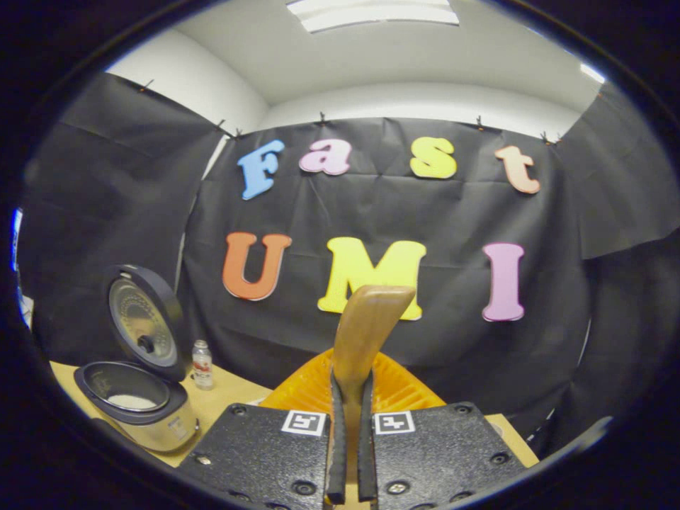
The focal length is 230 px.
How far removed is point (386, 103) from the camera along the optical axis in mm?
1230

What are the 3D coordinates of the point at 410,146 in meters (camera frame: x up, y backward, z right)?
(0.527, -0.829, 0.295)

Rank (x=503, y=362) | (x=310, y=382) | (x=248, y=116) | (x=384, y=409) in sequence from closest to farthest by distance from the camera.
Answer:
(x=384, y=409) → (x=310, y=382) → (x=503, y=362) → (x=248, y=116)

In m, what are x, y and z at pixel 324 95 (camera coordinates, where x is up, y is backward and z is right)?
(1.592, -1.510, -0.148)

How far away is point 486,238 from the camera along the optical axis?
0.663m

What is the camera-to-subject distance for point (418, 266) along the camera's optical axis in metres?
0.715

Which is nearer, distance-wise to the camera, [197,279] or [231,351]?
[231,351]

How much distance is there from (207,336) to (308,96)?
2.219 metres

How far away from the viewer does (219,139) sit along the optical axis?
1003mm

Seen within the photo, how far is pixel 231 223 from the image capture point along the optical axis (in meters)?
0.898

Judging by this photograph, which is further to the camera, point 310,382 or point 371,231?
point 371,231

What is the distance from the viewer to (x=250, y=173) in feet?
3.123

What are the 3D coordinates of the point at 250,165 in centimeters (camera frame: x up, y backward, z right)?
(49.6, -96.5, -43.8)

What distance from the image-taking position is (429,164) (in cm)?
79.1

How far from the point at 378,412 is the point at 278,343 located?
757 millimetres

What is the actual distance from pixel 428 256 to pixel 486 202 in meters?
0.332

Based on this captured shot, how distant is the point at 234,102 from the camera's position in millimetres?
1399

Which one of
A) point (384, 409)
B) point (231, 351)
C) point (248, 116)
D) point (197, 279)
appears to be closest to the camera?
point (384, 409)

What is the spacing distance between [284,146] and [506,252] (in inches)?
42.30

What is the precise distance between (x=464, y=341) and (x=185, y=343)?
0.732 metres

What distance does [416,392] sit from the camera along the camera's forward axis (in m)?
0.073

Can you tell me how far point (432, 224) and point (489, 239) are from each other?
21.5cm

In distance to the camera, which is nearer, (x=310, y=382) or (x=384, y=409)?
(x=384, y=409)
